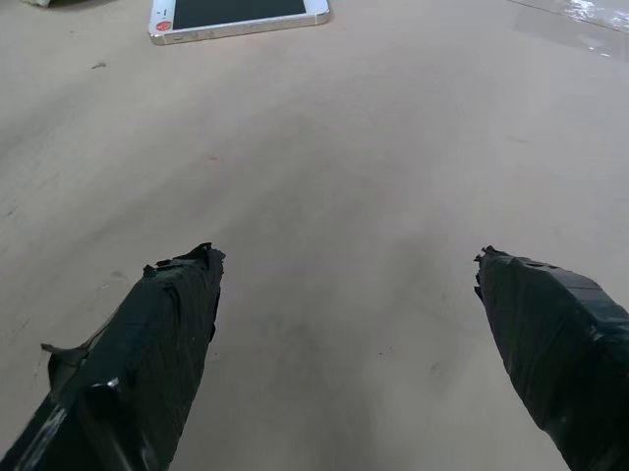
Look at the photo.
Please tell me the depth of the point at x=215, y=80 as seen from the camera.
I'd estimate 21.6cm.
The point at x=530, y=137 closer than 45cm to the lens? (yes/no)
yes
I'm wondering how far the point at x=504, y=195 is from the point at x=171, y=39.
I'd say 21.8cm.
